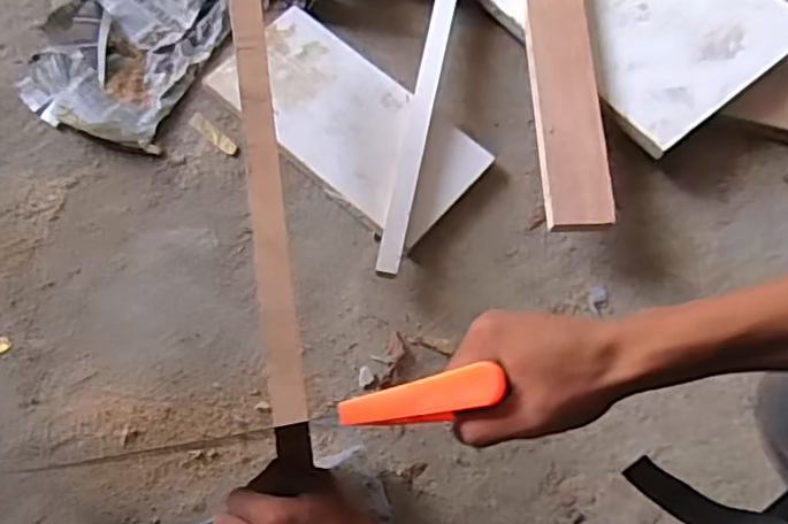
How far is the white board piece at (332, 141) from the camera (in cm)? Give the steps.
Edges: (231, 56), (435, 224)
Real size ≈ 26.4 cm
Size in pixels = √((435 - 231)² + (224 - 56)²) = 264 px
Focal length ≈ 670 px
Depth = focal length × real size / size in pixels = 670 × 26.4 / 264 = 67.0 cm
